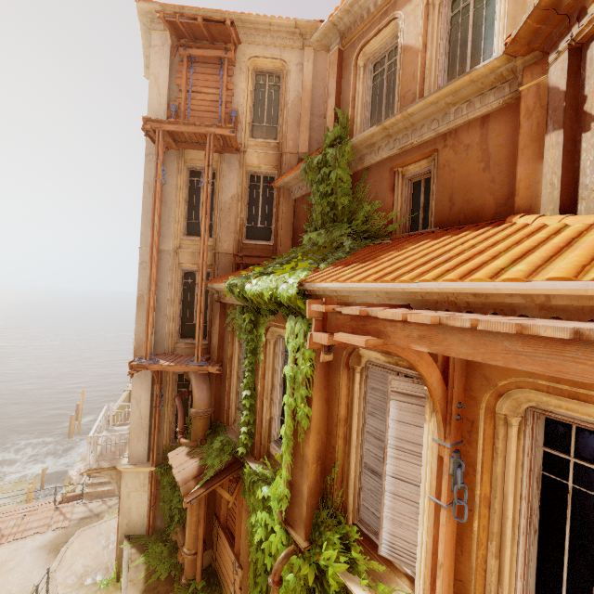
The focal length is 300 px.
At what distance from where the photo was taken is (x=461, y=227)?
5.78 m

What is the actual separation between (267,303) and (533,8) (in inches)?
229

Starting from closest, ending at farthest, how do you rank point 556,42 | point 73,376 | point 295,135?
point 556,42, point 295,135, point 73,376

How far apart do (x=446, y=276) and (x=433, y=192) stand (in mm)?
4171

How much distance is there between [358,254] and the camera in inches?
242

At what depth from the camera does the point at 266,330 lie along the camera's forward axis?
291 inches

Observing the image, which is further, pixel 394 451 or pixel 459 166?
pixel 459 166

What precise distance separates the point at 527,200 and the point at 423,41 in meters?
4.68

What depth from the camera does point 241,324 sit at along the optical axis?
339 inches

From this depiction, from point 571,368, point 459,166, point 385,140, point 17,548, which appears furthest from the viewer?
point 17,548

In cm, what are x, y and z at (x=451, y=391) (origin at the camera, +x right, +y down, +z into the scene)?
(166, 101, 318)

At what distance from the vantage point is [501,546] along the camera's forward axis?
3.08 metres

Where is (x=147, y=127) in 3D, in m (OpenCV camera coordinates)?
(-4.57, -5.16, 9.05)

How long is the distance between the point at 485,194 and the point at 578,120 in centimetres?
162

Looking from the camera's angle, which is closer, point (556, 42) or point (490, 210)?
point (556, 42)

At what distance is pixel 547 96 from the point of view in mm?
4516

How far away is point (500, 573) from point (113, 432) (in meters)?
14.3

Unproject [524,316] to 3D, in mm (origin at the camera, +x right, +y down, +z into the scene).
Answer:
(2120, 177, 2764)

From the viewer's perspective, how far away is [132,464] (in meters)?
10.5

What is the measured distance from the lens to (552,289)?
7.38 feet

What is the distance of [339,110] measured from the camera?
8680mm

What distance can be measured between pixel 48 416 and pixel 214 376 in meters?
45.6

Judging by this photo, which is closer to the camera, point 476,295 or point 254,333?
point 476,295
